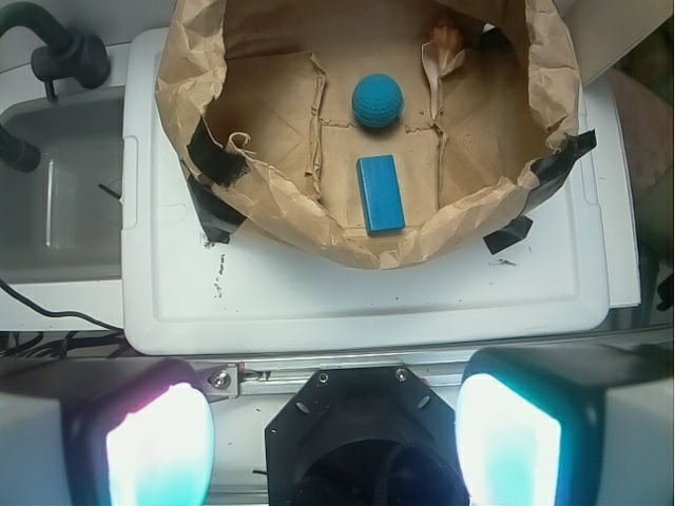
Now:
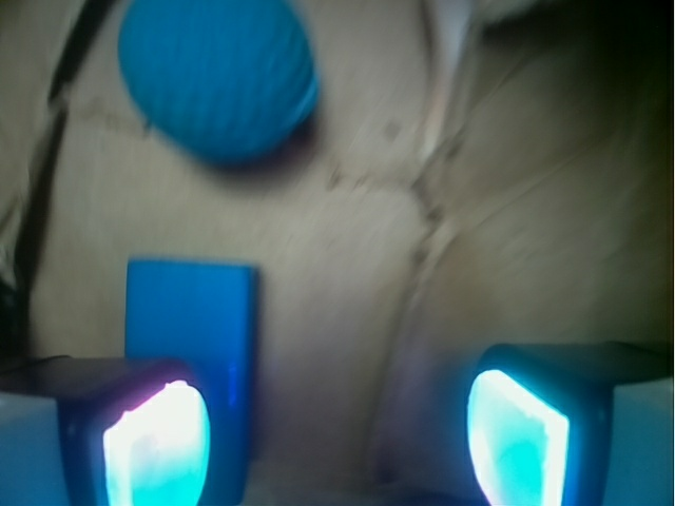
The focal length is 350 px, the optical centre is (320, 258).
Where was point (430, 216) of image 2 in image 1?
[439, 134]
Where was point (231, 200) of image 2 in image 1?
[378, 142]
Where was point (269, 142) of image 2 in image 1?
[395, 117]
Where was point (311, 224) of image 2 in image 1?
[404, 144]
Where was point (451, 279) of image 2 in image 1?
[451, 152]
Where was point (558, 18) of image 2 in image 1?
[464, 69]
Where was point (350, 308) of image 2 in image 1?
[422, 167]
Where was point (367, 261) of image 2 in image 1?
[423, 152]
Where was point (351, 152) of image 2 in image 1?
[411, 121]
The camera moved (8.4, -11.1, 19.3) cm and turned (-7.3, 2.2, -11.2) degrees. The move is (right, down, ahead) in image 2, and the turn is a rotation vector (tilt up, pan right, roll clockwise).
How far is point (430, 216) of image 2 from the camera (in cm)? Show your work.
In image 1: (439, 134)
Lens distortion: small
Without the rotation = (439, 134) rotated by (7.3, -2.2, 11.2) degrees = (457, 109)
Parallax in y = 109 - 216 = -107 px
Pixels from centre = 109 - 258 = -149 px
Depth = (focal length · move down - pixels from centre · move ahead) / parallax = (350 · (-11.1) - (-149) · 19.3) / (-107) = (-3885 - (-2875.7)) / (-107) = -1009.3 / (-107) = 9.4 cm
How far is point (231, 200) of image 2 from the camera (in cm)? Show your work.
In image 1: (378, 142)
Lens distortion: small
Without the rotation = (378, 142) rotated by (7.3, -2.2, 11.2) degrees = (394, 104)
Parallax in x = 394 - 231 = 163 px
Pixels from centre = 394 - 320 = 74 px
Depth = (focal length · move right - pixels from centre · move ahead) / parallax = (350 · 8.4 - 74 · 19.3) / 163 = (2940 - 1428.2) / 163 = 1511.8 / 163 = 9.3 cm
